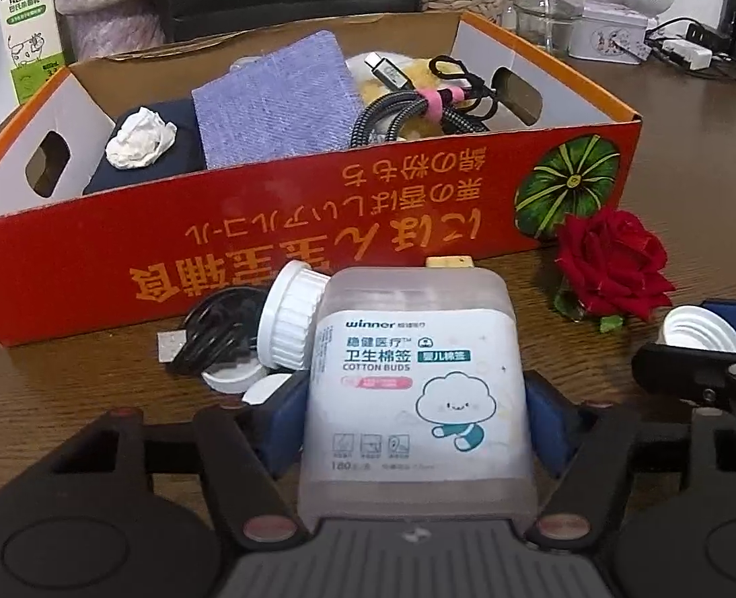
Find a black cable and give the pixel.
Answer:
[214,333]

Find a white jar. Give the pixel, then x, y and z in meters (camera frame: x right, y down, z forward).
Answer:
(292,323), at (-0.025, 0.008, 0.168)

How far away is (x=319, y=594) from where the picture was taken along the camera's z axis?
0.05 meters

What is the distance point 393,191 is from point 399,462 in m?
0.11

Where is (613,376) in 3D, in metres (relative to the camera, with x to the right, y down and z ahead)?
(0.099, 0.033, 0.187)

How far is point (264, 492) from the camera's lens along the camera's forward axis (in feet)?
0.24

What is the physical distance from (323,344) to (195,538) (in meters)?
0.09

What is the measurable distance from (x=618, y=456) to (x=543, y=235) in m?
0.18

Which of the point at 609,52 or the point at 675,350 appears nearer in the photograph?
the point at 675,350

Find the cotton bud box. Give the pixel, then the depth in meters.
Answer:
[416,380], 0.132 meters

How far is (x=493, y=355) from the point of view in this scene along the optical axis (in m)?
0.14

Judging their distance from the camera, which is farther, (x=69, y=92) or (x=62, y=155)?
(x=69, y=92)

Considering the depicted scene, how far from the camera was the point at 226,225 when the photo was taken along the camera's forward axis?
18.8 cm

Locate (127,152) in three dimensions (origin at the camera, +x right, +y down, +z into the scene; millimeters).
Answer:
(-137, -79, 251)

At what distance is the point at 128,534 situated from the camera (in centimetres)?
5.8

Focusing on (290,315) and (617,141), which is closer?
(290,315)

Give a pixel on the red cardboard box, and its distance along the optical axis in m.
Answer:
(262, 245), 0.200 m

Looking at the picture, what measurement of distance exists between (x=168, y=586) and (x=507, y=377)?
102mm

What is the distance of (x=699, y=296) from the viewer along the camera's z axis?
0.22 meters

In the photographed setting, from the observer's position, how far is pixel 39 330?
201 mm

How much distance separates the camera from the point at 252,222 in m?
0.19
